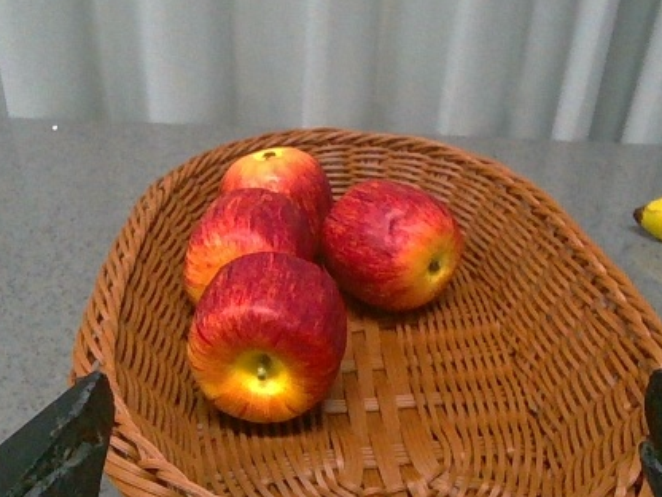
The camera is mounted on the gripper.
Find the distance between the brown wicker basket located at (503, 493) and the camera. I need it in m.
Estimated at 0.250 m.
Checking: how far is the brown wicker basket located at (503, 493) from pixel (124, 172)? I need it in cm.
Estimated: 40.9 cm.
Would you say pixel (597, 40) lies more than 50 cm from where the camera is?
Yes.
